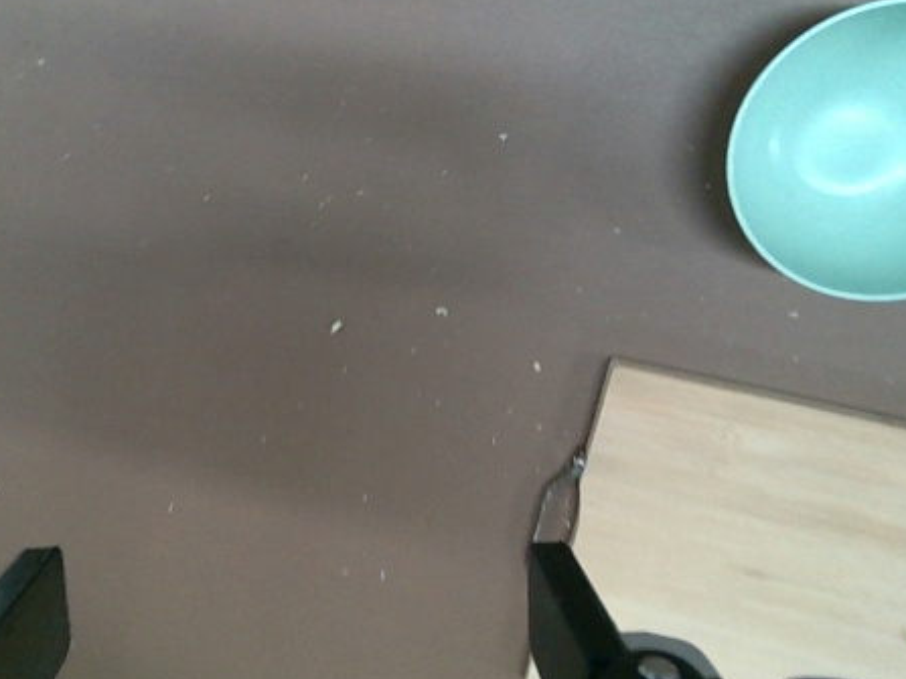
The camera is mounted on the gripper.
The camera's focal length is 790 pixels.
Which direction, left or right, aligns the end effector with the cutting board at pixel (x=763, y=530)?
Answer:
right
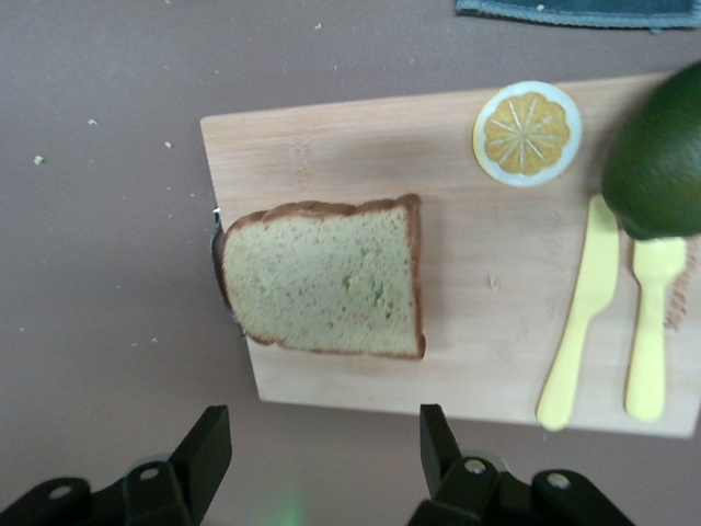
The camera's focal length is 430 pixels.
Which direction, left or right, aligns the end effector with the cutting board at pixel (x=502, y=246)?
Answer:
right
